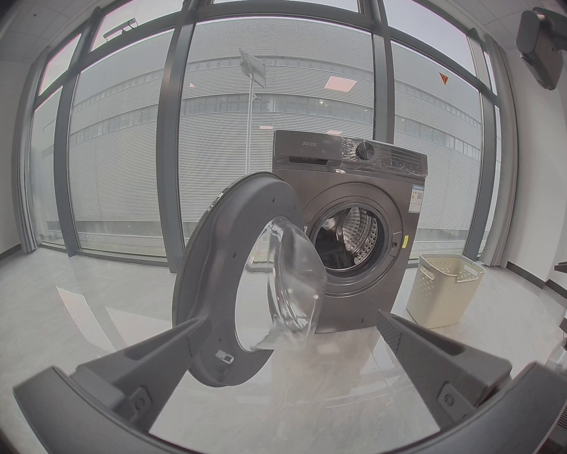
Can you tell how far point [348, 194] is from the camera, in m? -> That's 0.55 meters.
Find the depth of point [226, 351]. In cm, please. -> About 22 centimeters.
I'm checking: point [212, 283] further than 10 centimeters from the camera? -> yes
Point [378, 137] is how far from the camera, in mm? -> About 1032 millimeters.
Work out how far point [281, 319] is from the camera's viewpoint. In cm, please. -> I'd say 26 centimeters.
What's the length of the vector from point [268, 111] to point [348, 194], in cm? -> Close to 87 centimeters.
